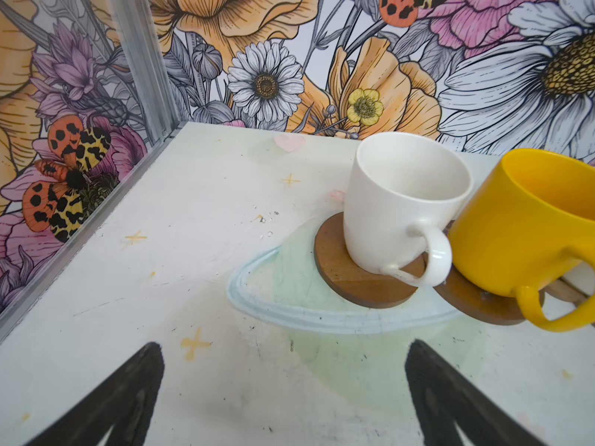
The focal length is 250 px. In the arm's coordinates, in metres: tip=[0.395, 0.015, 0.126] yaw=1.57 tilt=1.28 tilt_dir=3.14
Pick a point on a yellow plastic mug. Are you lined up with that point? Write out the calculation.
Yellow plastic mug: at (546, 209)
Going straight down, the gripper lands at: (279, 422)
Error right in the image: about 0.171 m
Error up in the image: about 0.086 m
Image right, in the arm's axes = (cos(yaw), sin(yaw)) = (cos(1.57), sin(1.57)) = (0.001, 1.000)
Image up, in the arm's axes = (-sin(yaw), cos(yaw)) = (-1.000, 0.001)
Move = error right * image right + error up * image up = 0.171 * (0.001, 1.000) + 0.086 * (-1.000, 0.001) = (-0.086, 0.171) m
Goal = tip + move = (0.395, 0.015) + (-0.086, 0.171) = (0.309, 0.186) m
Distance to move = sqrt((-0.086)^2 + 0.171^2) = 0.191 m
Lined up (within 0.02 m)? 0.191 >= 0.02, so no
